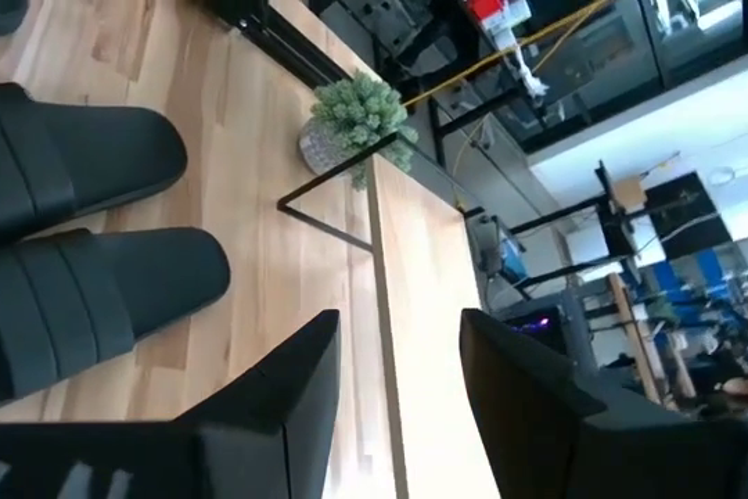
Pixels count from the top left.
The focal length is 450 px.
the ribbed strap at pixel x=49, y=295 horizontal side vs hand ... left
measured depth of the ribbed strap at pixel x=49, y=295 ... 0.273 meters
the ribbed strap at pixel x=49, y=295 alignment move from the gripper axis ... left by 0.203 meters; down by 0.066 meters
